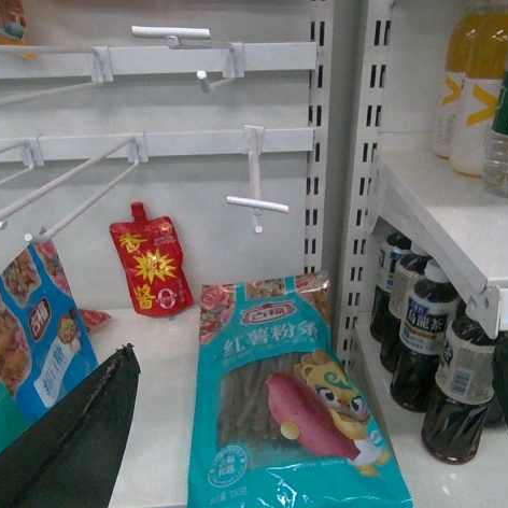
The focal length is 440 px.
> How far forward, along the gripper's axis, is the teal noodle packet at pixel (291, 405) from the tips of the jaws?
0.24 meters
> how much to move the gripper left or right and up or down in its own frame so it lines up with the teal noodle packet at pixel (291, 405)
right by 0.01 meters, then down by 0.28 meters
